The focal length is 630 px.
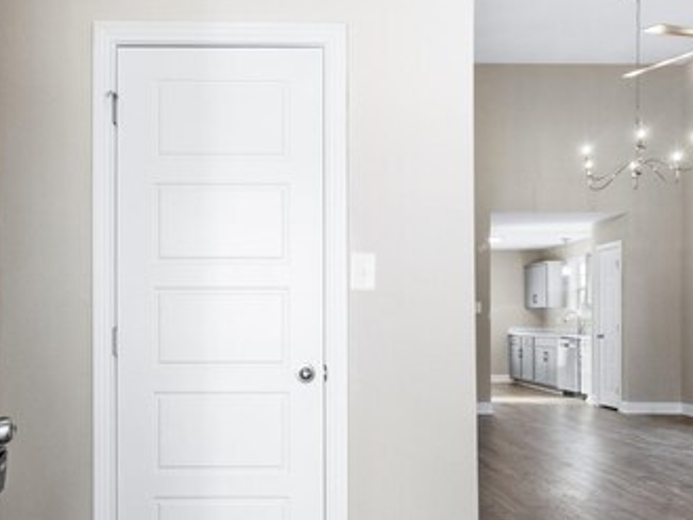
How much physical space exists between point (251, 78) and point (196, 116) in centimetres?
23

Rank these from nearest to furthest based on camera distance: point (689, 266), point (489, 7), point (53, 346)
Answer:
point (53, 346) → point (489, 7) → point (689, 266)

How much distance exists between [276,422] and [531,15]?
210 inches

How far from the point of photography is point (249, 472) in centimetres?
211

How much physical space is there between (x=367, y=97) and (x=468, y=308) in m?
0.81

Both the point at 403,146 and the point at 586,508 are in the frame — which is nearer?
the point at 403,146

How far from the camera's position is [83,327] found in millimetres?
2074

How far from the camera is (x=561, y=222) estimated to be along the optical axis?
8.45 m

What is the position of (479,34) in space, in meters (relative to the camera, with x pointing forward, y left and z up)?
(6.58, -1.26, 2.17)

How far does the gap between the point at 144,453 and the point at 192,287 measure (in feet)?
1.98

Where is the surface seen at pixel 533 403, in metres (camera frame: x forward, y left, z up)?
(8.78, -2.52, -1.99)

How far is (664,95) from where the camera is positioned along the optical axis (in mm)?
7680

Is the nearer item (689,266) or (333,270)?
(333,270)

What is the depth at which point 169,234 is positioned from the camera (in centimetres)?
216

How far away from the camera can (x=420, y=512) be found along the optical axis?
6.97 ft

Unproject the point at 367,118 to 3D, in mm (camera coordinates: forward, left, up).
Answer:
(2249, -62, 479)

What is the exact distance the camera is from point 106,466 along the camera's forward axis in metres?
2.02

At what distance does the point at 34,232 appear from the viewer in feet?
6.84

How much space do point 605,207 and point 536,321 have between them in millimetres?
5865

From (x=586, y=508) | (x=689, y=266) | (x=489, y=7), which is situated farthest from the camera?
(x=689, y=266)

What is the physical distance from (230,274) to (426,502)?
103 centimetres

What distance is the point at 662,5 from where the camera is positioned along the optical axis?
608 cm

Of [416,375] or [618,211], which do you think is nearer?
[416,375]
